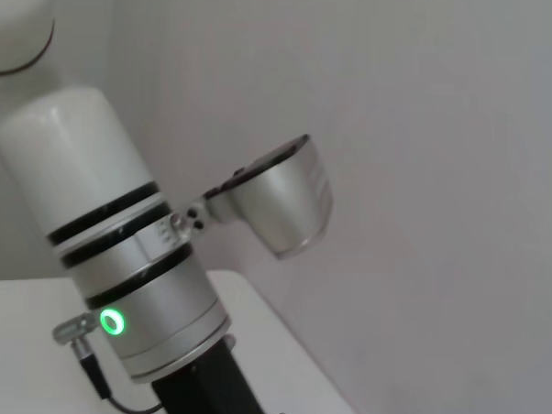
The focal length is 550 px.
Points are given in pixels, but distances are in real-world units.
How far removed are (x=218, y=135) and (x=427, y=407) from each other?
46.4cm

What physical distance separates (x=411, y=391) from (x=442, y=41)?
33.3 centimetres

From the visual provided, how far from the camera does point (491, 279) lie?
0.461 metres

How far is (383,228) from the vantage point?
1.843 feet

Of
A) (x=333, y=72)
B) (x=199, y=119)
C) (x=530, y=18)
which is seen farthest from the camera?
(x=199, y=119)

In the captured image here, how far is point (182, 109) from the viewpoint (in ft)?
2.914

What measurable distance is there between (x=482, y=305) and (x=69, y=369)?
41.5cm

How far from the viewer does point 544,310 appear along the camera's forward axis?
424 millimetres

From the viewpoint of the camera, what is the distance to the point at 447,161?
48.5 centimetres

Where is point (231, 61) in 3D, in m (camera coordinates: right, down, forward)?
(-0.060, -0.196, 0.753)

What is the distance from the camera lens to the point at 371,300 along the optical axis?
59.0 centimetres

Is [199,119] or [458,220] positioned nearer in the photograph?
[458,220]

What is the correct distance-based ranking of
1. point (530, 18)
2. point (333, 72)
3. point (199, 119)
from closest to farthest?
point (530, 18), point (333, 72), point (199, 119)

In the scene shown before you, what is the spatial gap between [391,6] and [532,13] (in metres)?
0.141

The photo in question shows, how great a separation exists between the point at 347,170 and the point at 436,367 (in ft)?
0.713

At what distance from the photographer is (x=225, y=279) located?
0.836 metres

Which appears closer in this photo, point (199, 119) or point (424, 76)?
point (424, 76)

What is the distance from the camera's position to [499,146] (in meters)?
0.443

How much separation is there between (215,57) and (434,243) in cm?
43.8

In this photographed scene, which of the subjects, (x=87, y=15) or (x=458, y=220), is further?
(x=87, y=15)

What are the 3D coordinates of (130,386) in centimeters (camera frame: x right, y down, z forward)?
(-15.0, 18.6, 58.1)

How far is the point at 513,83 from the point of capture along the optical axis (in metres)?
0.427

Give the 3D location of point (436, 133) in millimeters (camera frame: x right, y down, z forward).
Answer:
(142, -66, 492)
